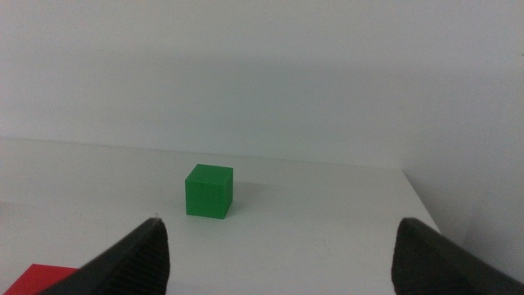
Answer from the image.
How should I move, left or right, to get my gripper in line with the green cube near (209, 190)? left
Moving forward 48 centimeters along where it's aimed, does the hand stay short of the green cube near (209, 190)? No.
